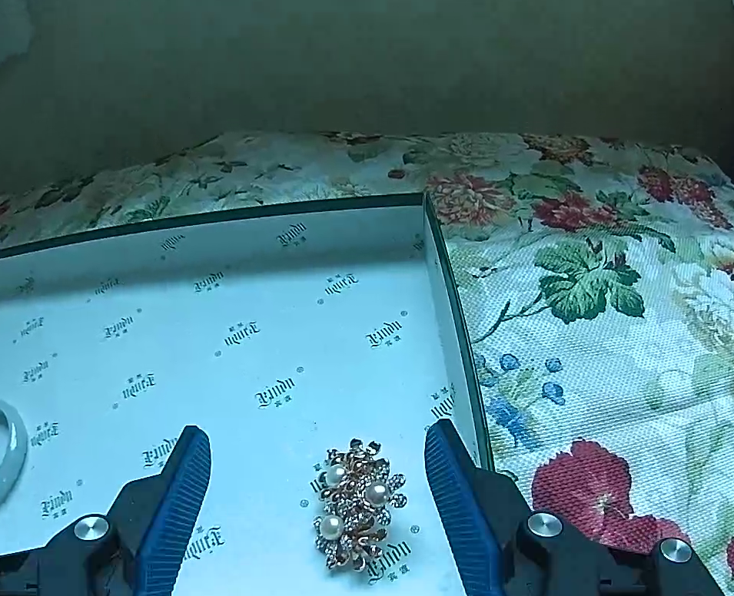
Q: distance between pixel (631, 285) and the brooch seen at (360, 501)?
Roughly 7.9in
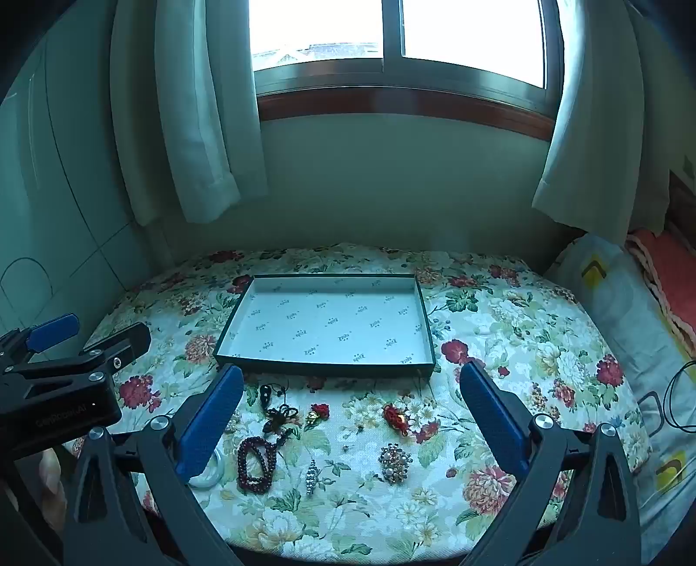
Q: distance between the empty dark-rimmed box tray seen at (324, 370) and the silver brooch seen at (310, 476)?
Roughly 5.9in
